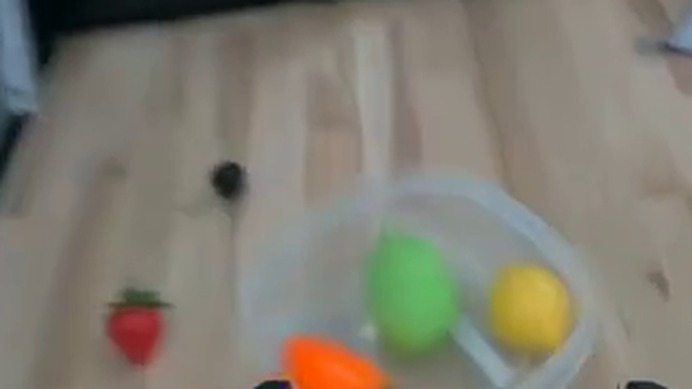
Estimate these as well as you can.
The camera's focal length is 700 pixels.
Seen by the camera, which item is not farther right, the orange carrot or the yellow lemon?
The orange carrot.
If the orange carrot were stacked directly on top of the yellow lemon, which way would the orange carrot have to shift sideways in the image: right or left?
Right.
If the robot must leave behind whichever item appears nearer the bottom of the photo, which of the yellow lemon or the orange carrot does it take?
The yellow lemon.
